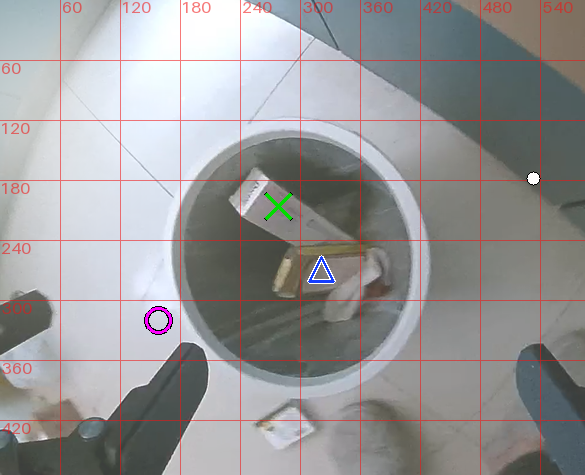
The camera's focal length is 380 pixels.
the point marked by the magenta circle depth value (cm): 67.4
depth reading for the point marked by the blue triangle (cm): 41.6
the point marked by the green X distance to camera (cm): 35.8
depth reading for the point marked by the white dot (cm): 37.9
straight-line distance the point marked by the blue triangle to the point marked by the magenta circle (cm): 40.1
